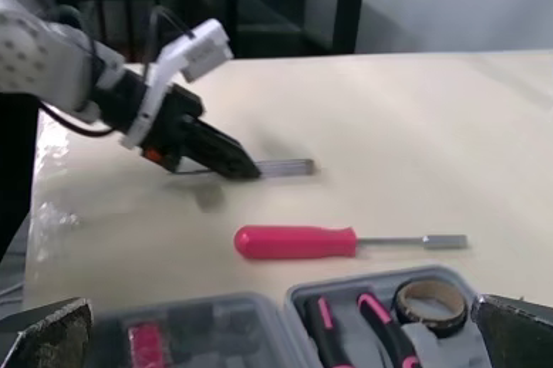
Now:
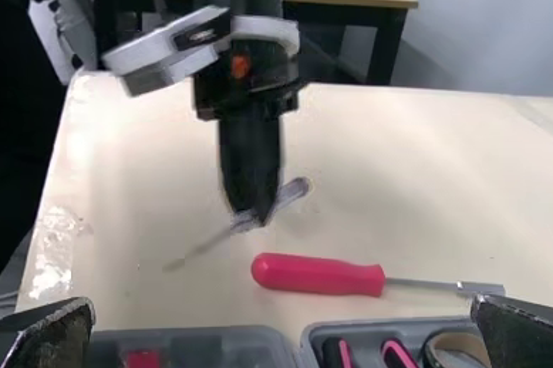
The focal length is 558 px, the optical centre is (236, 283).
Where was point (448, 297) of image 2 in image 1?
[415, 250]
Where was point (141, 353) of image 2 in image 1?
[142, 326]
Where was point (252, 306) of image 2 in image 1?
[238, 274]
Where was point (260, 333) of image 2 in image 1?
[247, 298]
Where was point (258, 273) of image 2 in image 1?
[240, 245]
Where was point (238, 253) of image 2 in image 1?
[221, 227]
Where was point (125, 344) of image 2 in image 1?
[127, 320]
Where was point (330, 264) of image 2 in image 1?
[306, 231]
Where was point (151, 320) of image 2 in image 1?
[148, 297]
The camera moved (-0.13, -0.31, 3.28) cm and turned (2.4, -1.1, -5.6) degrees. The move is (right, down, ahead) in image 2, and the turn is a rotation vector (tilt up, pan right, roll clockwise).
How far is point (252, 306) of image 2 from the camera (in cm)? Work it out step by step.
In image 1: (238, 274)
Lens distortion: small
With the camera's turn undone = (238, 274) rotated by (-2.4, 1.1, 5.6) degrees = (248, 298)
Disparity in y = 298 - 306 = -8 px, too small to triangulate
Depth ~ 34.3 cm
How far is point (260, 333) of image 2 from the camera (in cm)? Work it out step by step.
In image 1: (247, 298)
Lens distortion: small
With the camera's turn undone = (247, 298) rotated by (-2.4, 1.1, 5.6) degrees = (255, 323)
Disparity in y = 323 - 333 = -10 px
Pixels from centre = 323 - 283 = 40 px
Depth = (focal length * move down - pixels from centre * move ahead) / disparity = (558 * (-0.31) - 40 * 3.28) / (-10) = (-172.98 - 131.2) / (-10) = -304.18 / (-10) = 30.4 cm
